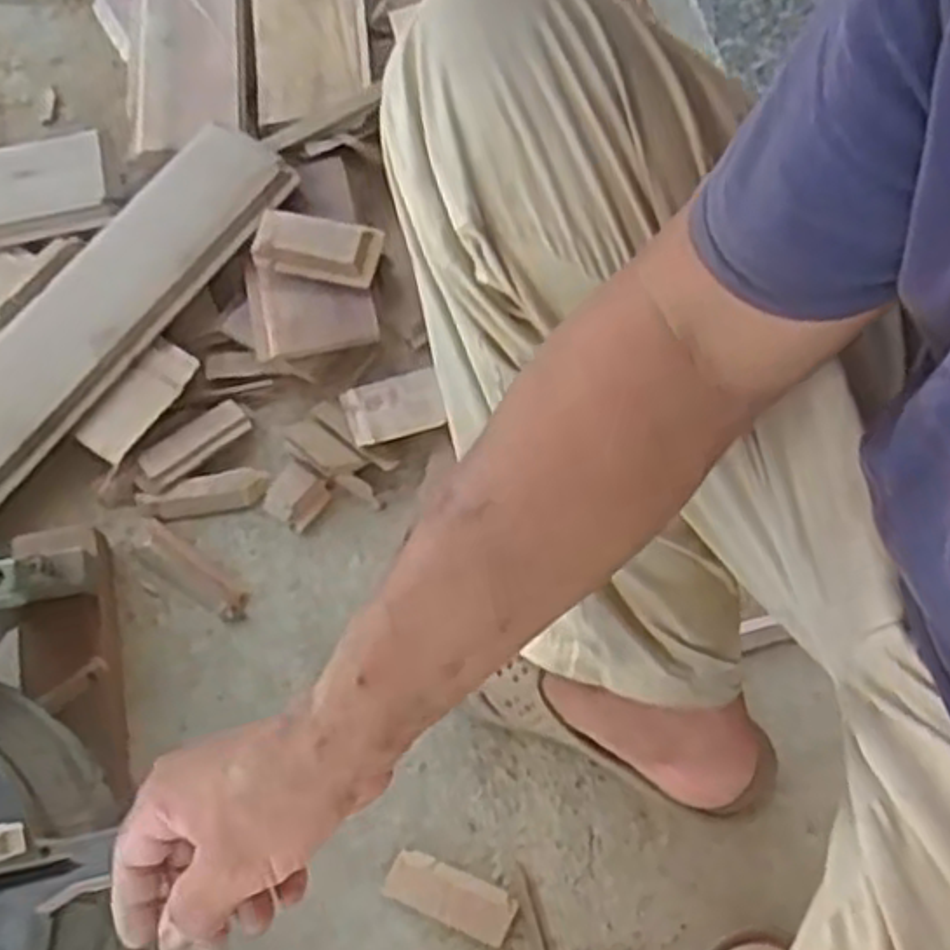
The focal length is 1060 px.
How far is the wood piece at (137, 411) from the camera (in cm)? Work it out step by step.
Endpoints: (184, 350), (92, 453)
Real span ~ 10.5 cm
Span in pixels = sqrt((184 - 92)**2 + (453 - 350)**2) = 138 px
Distance = focal length * real span / span in pixels = 1060 * 10.5 / 138 = 80.7 cm
